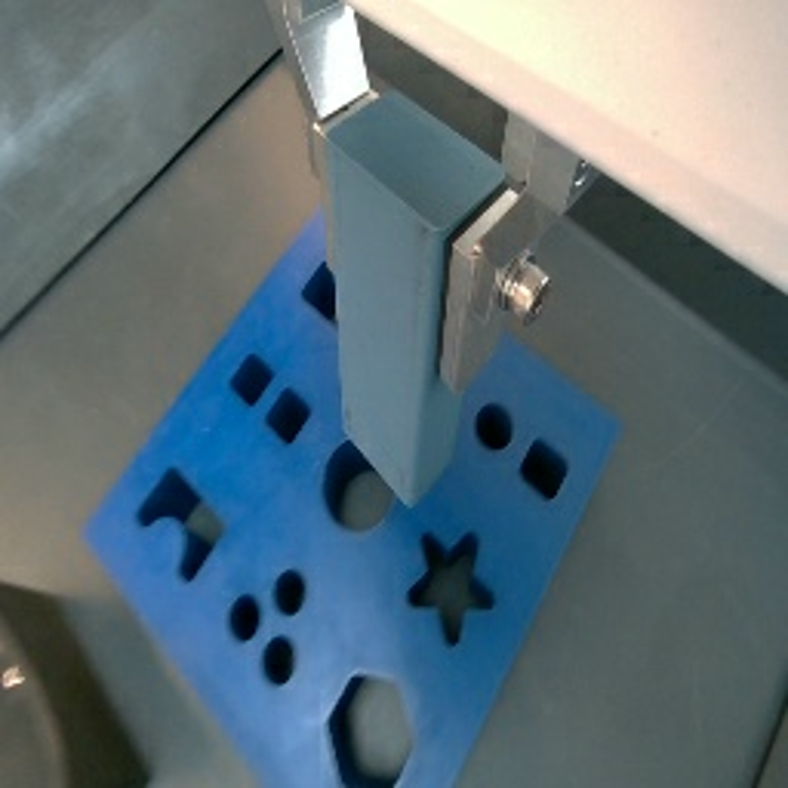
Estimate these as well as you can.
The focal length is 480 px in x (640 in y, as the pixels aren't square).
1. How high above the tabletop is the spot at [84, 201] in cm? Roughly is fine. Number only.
2
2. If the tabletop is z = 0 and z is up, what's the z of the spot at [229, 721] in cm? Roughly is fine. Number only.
5
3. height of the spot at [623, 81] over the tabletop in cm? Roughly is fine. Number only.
27
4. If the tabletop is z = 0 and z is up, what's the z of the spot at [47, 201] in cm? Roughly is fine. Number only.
3
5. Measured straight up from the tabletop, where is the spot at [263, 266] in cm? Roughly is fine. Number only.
0
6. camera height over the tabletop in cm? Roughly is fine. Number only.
32
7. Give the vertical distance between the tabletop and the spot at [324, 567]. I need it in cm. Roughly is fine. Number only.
5
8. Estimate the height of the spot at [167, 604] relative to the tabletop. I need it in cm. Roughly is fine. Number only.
5
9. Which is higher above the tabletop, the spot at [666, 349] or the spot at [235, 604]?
spot at [235, 604]
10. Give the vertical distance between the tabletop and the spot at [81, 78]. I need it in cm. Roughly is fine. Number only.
6
